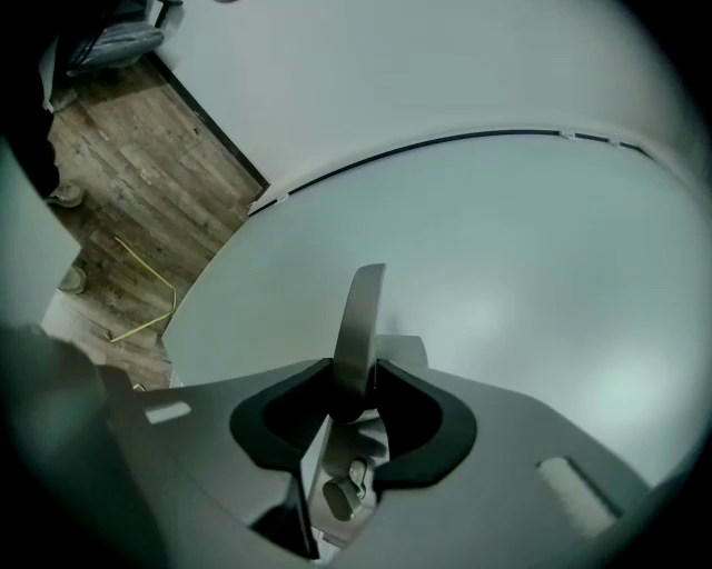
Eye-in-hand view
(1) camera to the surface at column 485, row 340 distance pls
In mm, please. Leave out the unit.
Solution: 171
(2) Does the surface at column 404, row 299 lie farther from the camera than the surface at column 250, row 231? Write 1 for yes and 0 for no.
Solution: 0
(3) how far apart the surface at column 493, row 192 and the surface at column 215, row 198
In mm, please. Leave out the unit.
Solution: 1166
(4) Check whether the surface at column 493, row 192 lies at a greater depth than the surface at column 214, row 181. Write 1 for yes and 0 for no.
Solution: 0
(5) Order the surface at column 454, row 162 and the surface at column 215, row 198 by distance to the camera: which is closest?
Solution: surface at column 454, row 162
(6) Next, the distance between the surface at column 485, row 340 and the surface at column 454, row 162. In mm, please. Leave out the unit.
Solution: 468
